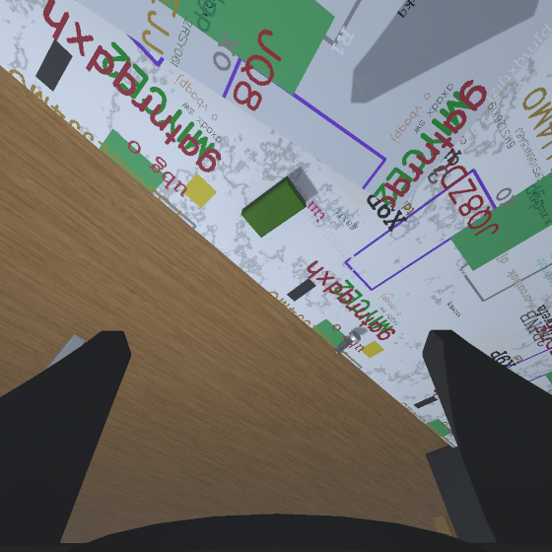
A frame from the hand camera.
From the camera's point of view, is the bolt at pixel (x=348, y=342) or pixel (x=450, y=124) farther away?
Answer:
the bolt at pixel (x=348, y=342)
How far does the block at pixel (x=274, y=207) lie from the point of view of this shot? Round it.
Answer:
21 centimetres
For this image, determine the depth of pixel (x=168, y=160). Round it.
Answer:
20 centimetres
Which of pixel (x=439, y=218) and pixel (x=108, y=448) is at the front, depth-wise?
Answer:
pixel (x=439, y=218)
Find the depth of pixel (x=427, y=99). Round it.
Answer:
16 centimetres
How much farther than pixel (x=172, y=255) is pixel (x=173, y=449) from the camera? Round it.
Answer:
73 centimetres
